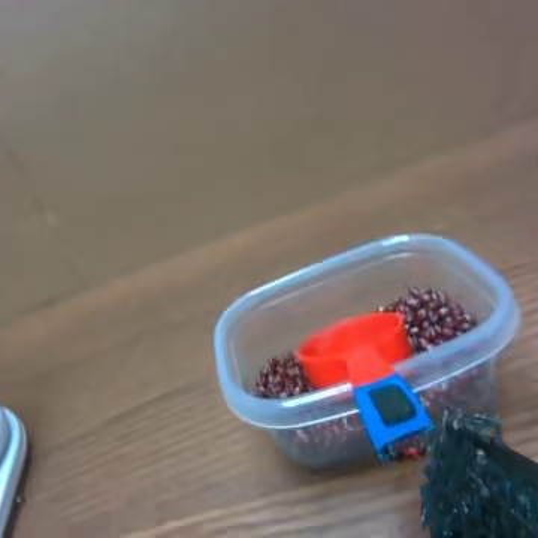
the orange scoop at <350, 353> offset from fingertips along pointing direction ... 137 millimeters
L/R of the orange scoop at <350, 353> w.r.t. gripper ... Right
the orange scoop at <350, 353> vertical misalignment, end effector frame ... Down 73 millimeters
